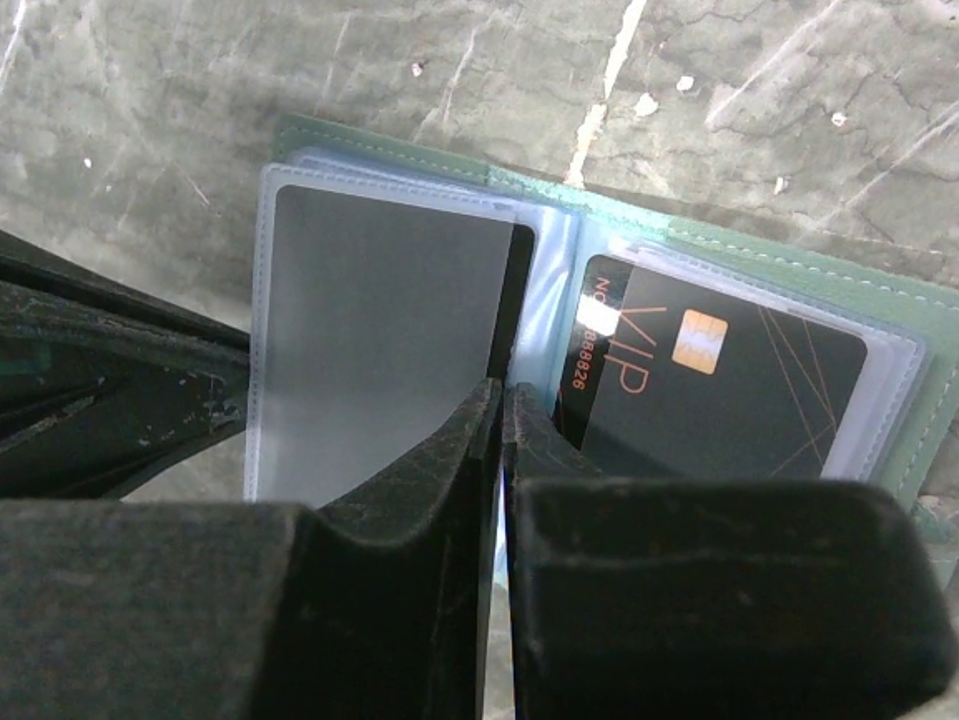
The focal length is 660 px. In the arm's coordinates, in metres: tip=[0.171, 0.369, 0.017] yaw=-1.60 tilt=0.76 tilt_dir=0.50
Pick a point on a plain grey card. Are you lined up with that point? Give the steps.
Plain grey card: at (381, 303)
Going straight down, the gripper lands at: (529, 380)
Error right in the image: about -0.025 m
Error up in the image: about 0.021 m
Image right, in the arm's axes = (cos(yaw), sin(yaw)) = (cos(-1.60), sin(-1.60)) = (-0.029, -1.000)
Image up, in the arm's axes = (-sin(yaw), cos(yaw)) = (1.000, -0.029)
Move = error right * image right + error up * image up = -0.025 * (-0.029, -1.000) + 0.021 * (1.000, -0.029) = (0.022, 0.024) m
Target = tip + move = (0.171, 0.369) + (0.022, 0.024) = (0.193, 0.393) m
Distance to move = sqrt(0.022^2 + 0.024^2) = 0.033 m
Lined up (within 0.02 m)? 0.033 >= 0.02, so no
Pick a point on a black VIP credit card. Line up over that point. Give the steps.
Black VIP credit card: at (692, 379)
Going straight down, the gripper lands at: (529, 380)
Error right in the image: about 0.041 m
Error up in the image: about 0.011 m
Image right, in the arm's axes = (cos(yaw), sin(yaw)) = (cos(-1.60), sin(-1.60)) = (-0.029, -1.000)
Image up, in the arm's axes = (-sin(yaw), cos(yaw)) = (1.000, -0.029)
Move = error right * image right + error up * image up = 0.041 * (-0.029, -1.000) + 0.011 * (1.000, -0.029) = (0.010, -0.041) m
Target = tip + move = (0.171, 0.369) + (0.010, -0.041) = (0.181, 0.328) m
Distance to move = sqrt(0.010^2 + (-0.041)^2) = 0.042 m
Lined up before the move (within 0.02 m)? 0.042 >= 0.02, so no
